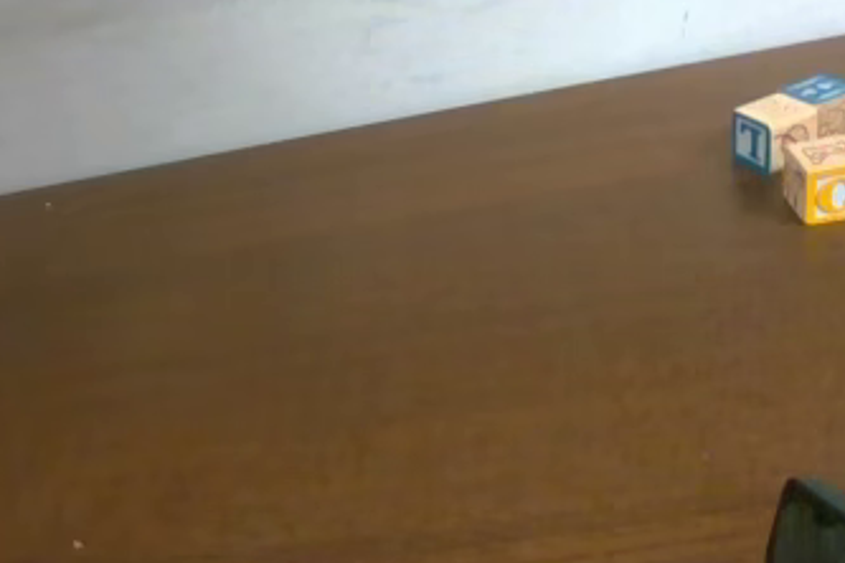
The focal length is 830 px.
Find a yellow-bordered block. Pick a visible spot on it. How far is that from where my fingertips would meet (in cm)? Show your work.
Where the fingertips would meet: at (364, 529), depth ≈ 9.5 cm
Yellow-bordered block: at (831, 171), depth ≈ 38.1 cm
Ahead = object depth - fingertip depth = 38.1 - 9.5 = 28.6 cm
Right of the fingertips ≈ 21.4 cm
Down from the fingertips ≈ -6.5 cm
Total distance = √(ahead² + right² + down²) = √(28.6² + 21.4² + (-6.5)²) = 36.3 cm
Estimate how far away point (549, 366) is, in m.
0.36
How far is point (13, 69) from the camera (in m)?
0.63
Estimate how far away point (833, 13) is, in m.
0.57
